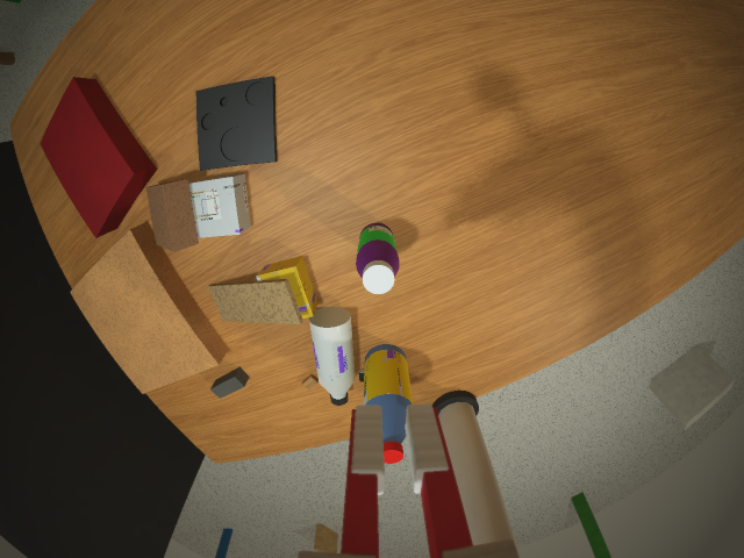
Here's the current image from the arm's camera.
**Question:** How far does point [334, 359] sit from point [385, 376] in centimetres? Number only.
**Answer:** 7.5

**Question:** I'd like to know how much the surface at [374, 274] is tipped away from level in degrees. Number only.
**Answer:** 0

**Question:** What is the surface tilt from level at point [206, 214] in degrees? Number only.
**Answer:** 0

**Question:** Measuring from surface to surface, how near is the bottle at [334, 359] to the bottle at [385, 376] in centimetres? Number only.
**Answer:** 1.5

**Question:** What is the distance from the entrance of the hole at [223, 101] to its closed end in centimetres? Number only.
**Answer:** 0.7

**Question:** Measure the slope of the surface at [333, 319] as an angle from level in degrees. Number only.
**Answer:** 90

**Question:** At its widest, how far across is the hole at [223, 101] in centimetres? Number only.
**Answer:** 1.3

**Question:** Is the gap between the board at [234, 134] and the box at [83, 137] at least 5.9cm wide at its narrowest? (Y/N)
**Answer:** Y.

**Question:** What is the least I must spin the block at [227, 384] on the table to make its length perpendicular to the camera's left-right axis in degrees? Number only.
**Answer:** 58

